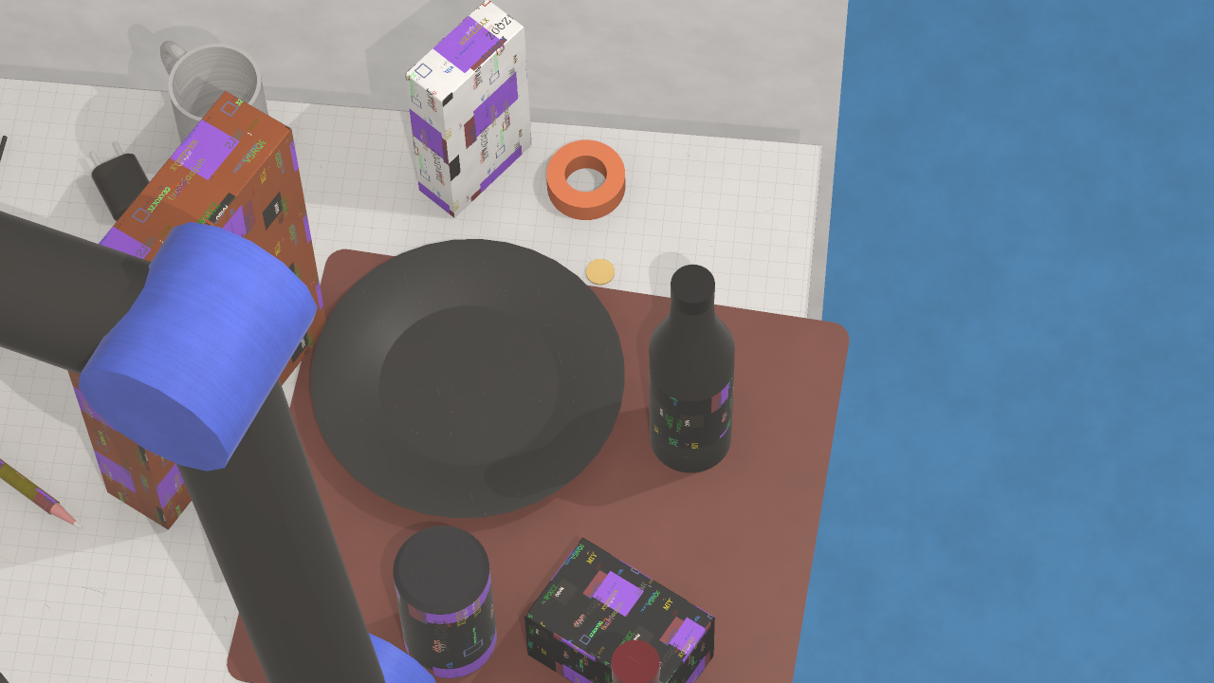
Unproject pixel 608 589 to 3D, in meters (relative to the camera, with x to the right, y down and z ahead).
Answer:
(0.001, 0.172, 2.435)

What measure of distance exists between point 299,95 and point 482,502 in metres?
0.709

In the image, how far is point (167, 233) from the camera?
2325 mm

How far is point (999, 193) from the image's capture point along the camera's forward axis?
3531 mm

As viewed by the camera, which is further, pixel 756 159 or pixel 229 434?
pixel 756 159

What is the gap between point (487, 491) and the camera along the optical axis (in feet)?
8.318

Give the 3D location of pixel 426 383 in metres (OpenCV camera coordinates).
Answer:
(-0.133, 0.031, 2.587)

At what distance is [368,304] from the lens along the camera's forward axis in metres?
2.608

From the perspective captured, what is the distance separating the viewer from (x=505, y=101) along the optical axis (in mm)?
2598

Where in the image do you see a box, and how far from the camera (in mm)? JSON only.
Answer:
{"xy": [469, 107], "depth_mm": 2554}

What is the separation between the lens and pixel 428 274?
262.0 centimetres

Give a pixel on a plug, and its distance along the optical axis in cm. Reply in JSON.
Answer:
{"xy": [119, 180], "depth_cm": 265.5}

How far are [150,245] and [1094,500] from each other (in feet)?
4.325

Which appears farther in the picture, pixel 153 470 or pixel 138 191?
pixel 138 191

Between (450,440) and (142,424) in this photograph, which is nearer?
(142,424)

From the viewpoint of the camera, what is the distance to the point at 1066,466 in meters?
3.387

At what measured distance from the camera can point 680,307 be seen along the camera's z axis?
2368mm

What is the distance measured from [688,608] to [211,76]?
57.7cm

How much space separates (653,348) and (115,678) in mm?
450
